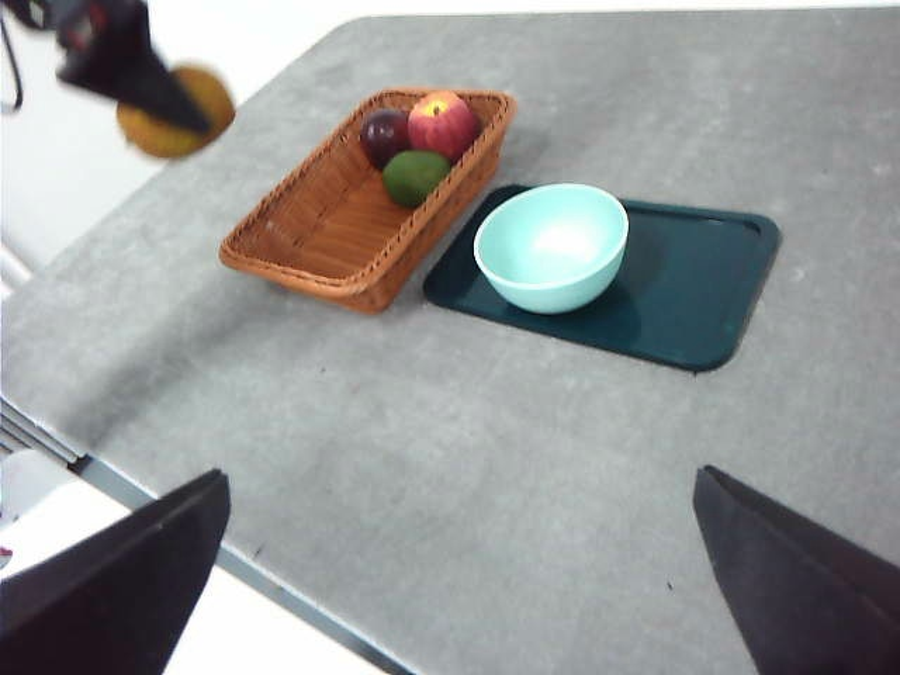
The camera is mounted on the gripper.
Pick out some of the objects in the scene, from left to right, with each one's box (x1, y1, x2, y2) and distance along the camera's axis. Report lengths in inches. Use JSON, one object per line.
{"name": "brown wicker basket", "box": [219, 89, 516, 314], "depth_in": 26.2}
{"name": "red apple", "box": [360, 108, 411, 170], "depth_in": 25.8}
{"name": "green avocado", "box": [382, 150, 451, 208], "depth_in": 23.8}
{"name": "red apple", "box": [408, 90, 481, 162], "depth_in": 24.3}
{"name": "dark green tray", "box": [425, 186, 780, 371], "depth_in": 19.4}
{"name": "light green bowl", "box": [474, 184, 629, 314], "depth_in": 21.3}

